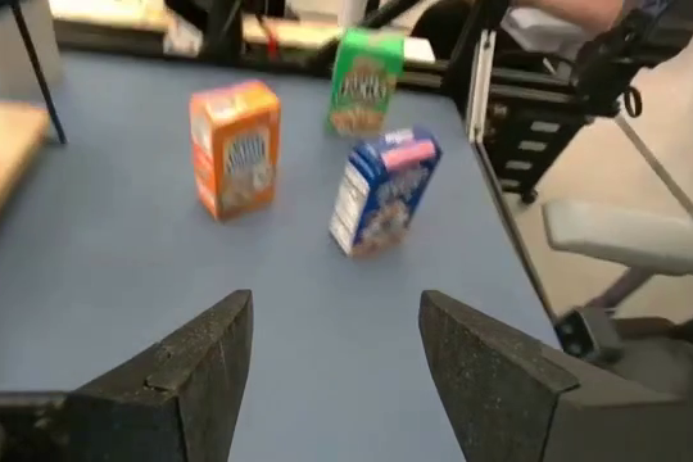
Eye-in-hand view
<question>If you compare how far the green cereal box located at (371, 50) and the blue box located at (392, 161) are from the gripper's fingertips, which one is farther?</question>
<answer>the green cereal box</answer>
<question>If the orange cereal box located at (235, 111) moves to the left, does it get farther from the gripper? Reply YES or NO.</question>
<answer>YES</answer>
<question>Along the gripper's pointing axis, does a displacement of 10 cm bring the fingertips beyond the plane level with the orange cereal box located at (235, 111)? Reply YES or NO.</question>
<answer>NO</answer>
